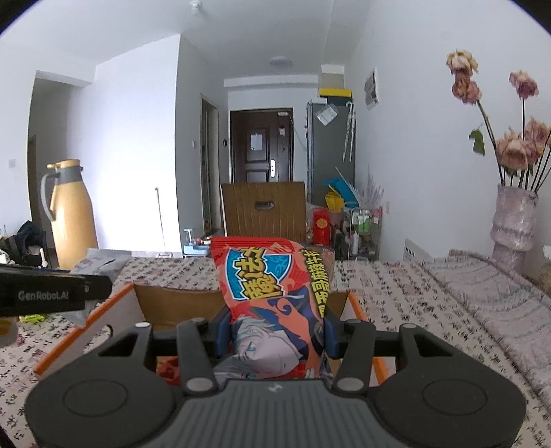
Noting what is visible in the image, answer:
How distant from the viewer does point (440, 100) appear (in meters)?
0.87

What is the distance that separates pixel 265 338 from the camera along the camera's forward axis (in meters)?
0.11

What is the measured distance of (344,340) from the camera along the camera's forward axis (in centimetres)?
9.1

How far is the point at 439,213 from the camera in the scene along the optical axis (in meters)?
1.03

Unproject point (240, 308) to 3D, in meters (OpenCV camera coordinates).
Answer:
(-0.018, 0.029, 0.124)

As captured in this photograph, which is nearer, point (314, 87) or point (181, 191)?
point (181, 191)

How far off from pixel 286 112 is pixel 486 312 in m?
4.71

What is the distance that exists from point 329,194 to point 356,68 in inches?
60.96

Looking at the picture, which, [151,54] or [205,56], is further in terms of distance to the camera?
[205,56]

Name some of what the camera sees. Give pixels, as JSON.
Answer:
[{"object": "large red snack bag", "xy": [276, 289]}]

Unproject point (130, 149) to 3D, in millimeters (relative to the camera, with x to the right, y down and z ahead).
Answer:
(-1699, -1159, 2472)

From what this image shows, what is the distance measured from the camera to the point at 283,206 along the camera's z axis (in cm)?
118.3

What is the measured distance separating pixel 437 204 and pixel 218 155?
11.743 ft

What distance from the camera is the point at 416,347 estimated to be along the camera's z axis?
2.74 inches

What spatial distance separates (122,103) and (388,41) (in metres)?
2.86

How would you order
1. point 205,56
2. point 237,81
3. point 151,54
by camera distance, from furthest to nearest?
1. point 237,81
2. point 205,56
3. point 151,54

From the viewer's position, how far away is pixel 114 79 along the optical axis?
2.19 metres

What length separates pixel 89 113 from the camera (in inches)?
91.82
